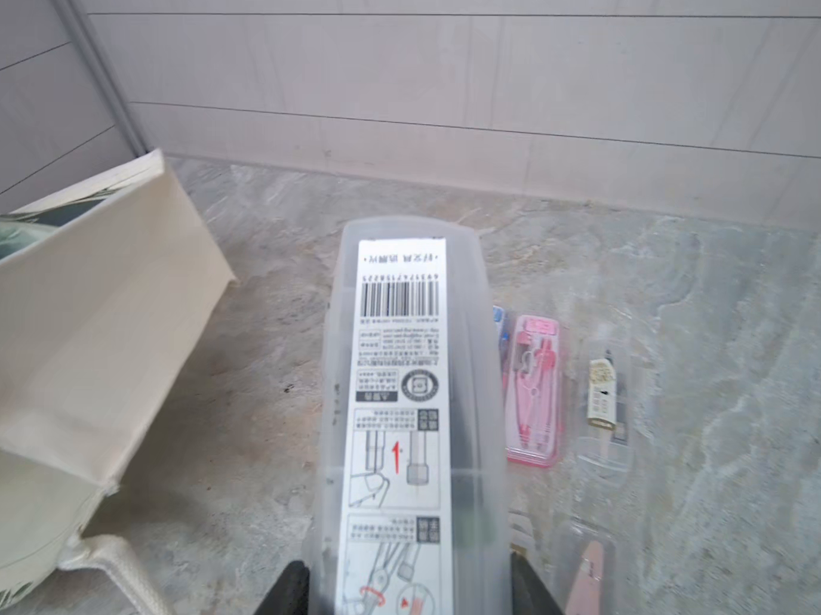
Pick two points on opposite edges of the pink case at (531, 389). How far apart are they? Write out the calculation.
Actual size ~ 14.2 cm
Edges: (531, 315), (533, 464)
Size in the image = sqrt((533 - 531)**2 + (464 - 315)**2) = 149 px
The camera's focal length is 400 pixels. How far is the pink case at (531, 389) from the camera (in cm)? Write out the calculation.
Distance from the camera = focal length * actual size / size in the image = 400 * 14.2 / 149 = 38.1 cm
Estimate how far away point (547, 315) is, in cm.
42.6
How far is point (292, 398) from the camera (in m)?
0.385
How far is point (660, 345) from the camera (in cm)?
39.4
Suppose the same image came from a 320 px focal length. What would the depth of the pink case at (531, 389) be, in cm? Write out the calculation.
Distance from the camera = focal length * actual size / size in the image = 320 * 14.2 / 149 = 30.5 cm
